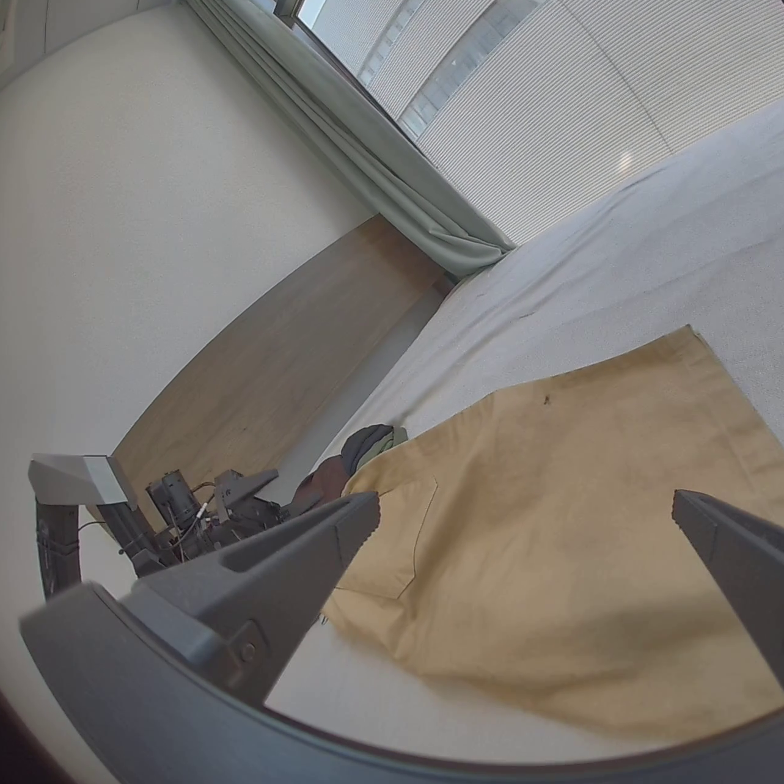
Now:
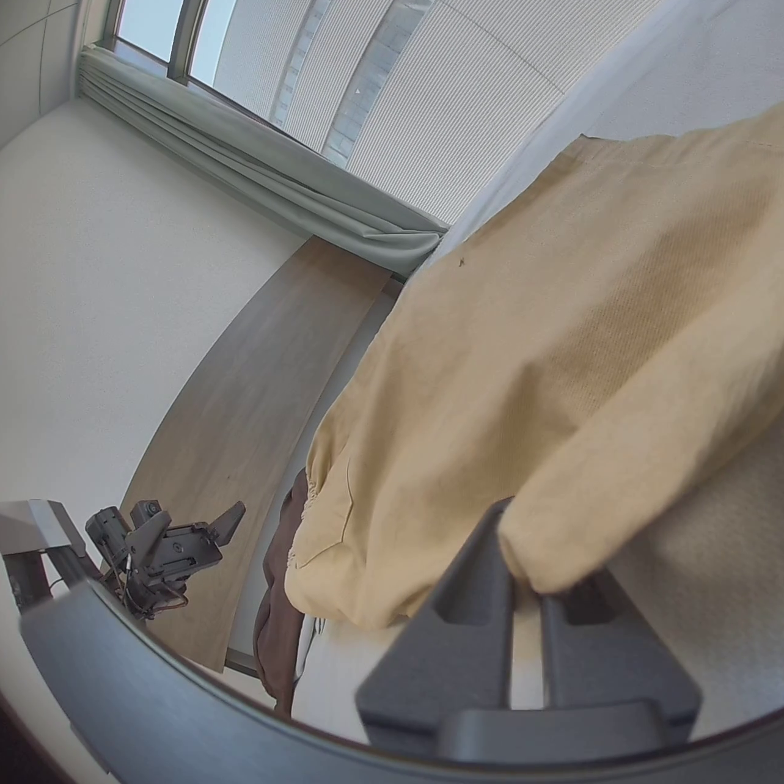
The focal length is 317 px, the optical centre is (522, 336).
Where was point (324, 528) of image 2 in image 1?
[380, 580]
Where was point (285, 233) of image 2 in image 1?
[353, 203]
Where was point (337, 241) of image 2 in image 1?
[402, 227]
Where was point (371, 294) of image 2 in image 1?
[421, 287]
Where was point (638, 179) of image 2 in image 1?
[722, 456]
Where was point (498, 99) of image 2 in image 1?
[595, 139]
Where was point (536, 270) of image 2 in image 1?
[619, 477]
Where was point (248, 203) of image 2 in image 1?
[324, 163]
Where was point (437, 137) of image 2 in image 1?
[525, 156]
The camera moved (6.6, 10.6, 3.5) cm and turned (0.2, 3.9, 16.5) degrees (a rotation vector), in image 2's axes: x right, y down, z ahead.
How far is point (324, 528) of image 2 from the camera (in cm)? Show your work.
Same point in image 1: (380, 580)
Lens distortion: too large to triangulate
Depth ≈ 17.2 cm
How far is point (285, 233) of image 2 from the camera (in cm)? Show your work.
Same point in image 1: (353, 203)
Lens distortion: too large to triangulate
Depth ≈ 108.7 cm
